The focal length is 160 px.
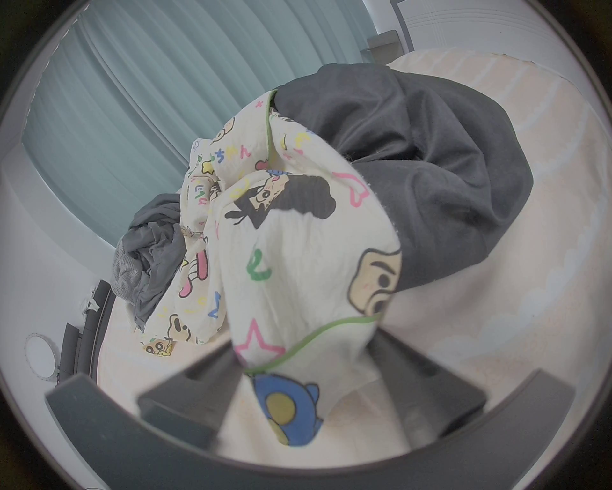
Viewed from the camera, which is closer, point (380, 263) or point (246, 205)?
point (380, 263)

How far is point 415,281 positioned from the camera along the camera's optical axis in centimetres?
7.3

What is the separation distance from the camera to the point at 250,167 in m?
0.12

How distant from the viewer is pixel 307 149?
0.09 m

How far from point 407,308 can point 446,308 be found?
2.1cm

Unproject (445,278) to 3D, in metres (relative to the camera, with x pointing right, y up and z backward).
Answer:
(0.076, -0.018, -0.072)

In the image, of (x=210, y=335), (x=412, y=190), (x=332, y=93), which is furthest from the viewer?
(x=210, y=335)

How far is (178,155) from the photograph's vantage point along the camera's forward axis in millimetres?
953

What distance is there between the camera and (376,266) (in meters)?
0.06

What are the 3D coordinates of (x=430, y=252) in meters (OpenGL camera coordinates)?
(0.058, -0.003, -0.065)

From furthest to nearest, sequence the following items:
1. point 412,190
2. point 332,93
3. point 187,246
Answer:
point 187,246 > point 332,93 > point 412,190

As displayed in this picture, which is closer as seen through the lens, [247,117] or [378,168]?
[378,168]

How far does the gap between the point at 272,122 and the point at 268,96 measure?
3.1 cm

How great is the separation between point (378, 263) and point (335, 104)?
0.10 m

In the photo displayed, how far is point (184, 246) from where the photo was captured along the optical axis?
7.92 inches

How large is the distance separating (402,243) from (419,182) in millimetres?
28

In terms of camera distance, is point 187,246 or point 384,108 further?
point 187,246

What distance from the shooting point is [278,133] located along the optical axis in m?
0.11

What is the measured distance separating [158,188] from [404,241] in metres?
1.74

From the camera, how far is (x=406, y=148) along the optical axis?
77 millimetres

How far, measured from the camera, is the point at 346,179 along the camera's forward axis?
0.236 feet

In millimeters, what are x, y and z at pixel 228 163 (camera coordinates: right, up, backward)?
(-64, 68, -120)
